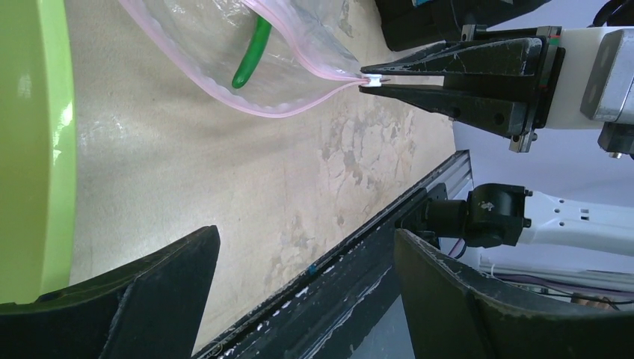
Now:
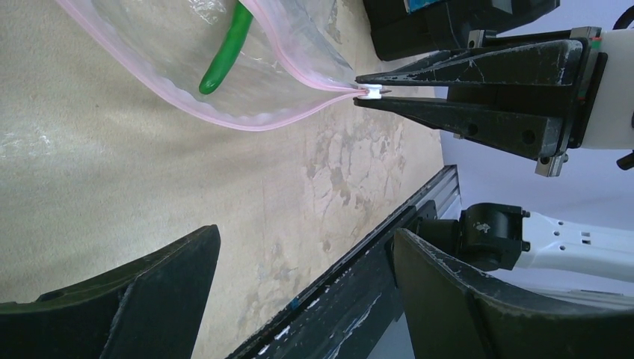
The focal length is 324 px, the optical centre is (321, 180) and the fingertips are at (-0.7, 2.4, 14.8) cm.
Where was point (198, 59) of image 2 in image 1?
[230, 58]
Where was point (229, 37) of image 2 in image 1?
[255, 40]
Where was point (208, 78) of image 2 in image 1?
[239, 75]
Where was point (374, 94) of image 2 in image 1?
[375, 82]
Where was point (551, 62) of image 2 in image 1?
[516, 56]
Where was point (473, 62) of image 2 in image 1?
[457, 55]
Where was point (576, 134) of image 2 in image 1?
[540, 116]
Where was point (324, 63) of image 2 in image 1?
[332, 58]
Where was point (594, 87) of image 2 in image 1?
[555, 77]
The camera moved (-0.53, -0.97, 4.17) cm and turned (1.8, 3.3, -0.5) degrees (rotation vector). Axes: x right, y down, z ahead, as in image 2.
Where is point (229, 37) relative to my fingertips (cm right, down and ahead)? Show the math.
Match in image 1: (255, 40)
Lens distortion: small, but there's too little parallax to triangulate reliably
Depth by eye ≈ 21.1 cm
Right of the camera = (x - centre x) · depth / focal length = (229 - 321) · 21.1 / 324 = -6.0 cm
Down from the camera = (y - centre y) · depth / focal length = (37 - 180) · 21.1 / 324 = -9.3 cm
From the fingertips = (right, down, depth) - fingertips = (-6.0, -9.3, 21.1) - (-0.7, 2.4, 14.8) = (-5.3, -11.7, 6.3) cm
Is that point where the fingertips would close? no
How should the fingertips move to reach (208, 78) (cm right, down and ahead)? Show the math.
Match in image 1: (239, 75)
Lens distortion: small
Corrected for the turn = (239, 75) rotated by (-1.8, -3.3, 0.5) degrees = (221, 84)
Parallax in x = 221 - 208 = 13 px
Pixels from centre = 221 - 321 = -100 px
Depth = (focal length · move right - pixels from centre · move ahead) / parallax = (324 · (-0.53) - (-100) · 4.17) / 13 = (-171.72 - (-417)) / 13 = 245.28 / 13 = 18.9 cm
Right of the camera = (x - centre x) · depth / focal length = (208 - 321) · 18.9 / 324 = -6.6 cm
Down from the camera = (y - centre y) · depth / focal length = (78 - 180) · 18.9 / 324 = -6.0 cm
From the fingertips = (right, down, depth) - fingertips = (-6.6, -6.0, 18.9) - (-0.7, 2.4, 14.8) = (-5.9, -8.4, 4.1) cm
Is that point where the fingertips would close? no
